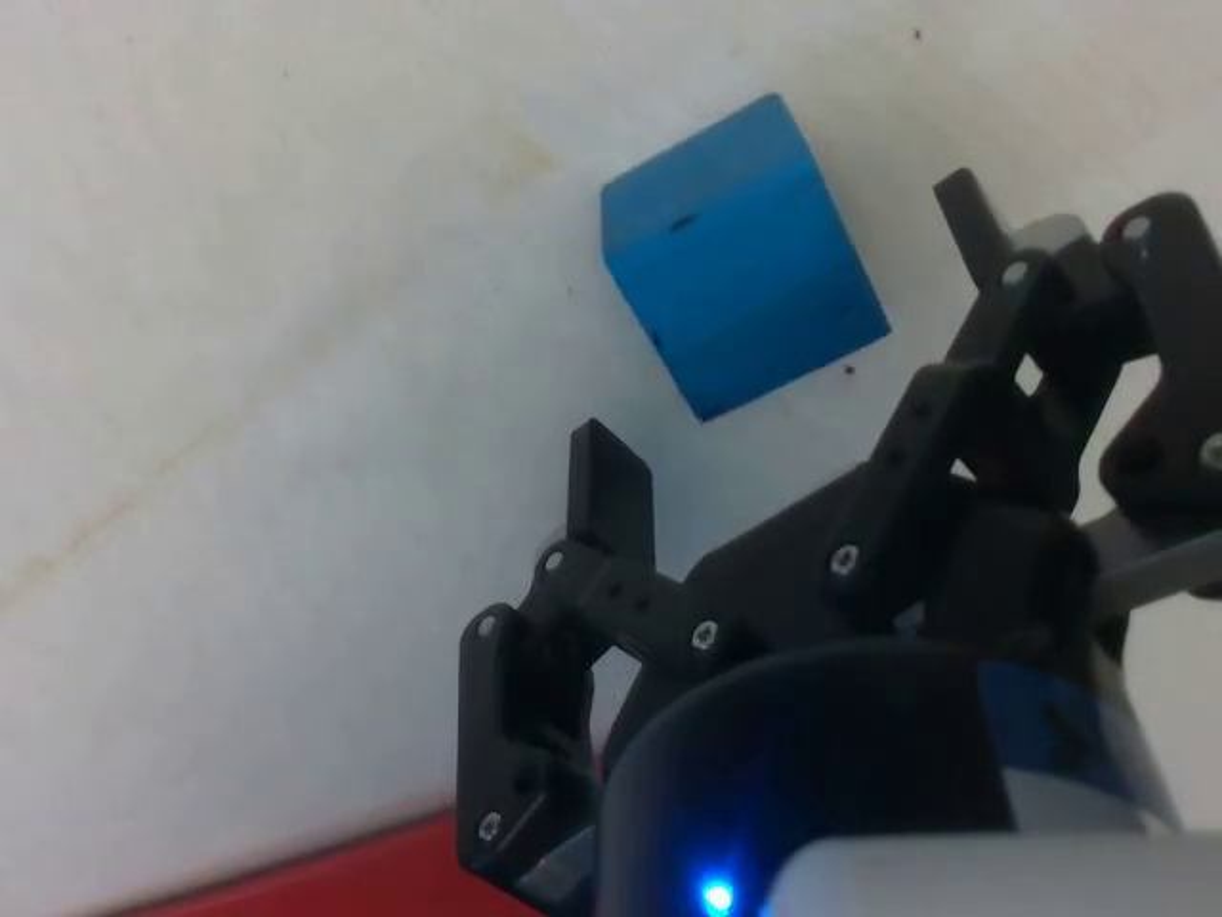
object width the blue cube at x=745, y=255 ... 4.7 cm
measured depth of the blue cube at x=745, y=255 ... 24.2 cm
